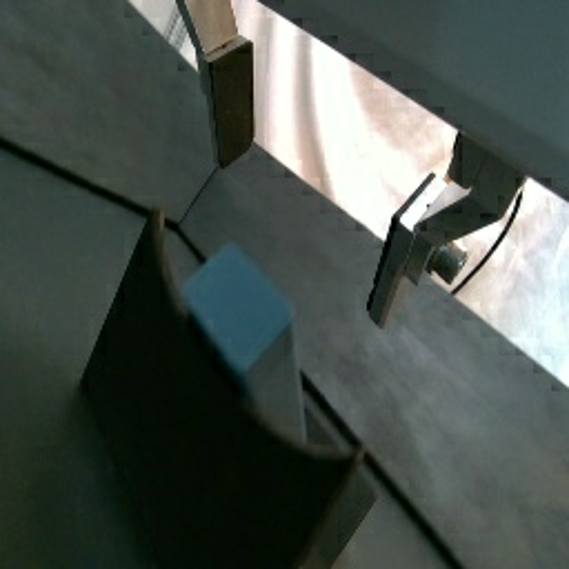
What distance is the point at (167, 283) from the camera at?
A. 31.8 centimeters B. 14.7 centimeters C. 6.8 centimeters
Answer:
B
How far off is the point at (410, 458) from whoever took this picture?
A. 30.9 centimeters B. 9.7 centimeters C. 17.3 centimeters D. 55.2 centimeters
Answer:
A
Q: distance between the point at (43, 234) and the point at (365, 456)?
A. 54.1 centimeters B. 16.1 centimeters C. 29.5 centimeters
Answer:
C
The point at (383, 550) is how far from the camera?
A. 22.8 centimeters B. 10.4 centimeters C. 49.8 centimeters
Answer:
A
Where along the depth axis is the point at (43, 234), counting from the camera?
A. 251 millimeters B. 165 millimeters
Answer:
A
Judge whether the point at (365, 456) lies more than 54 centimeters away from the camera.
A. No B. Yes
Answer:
A
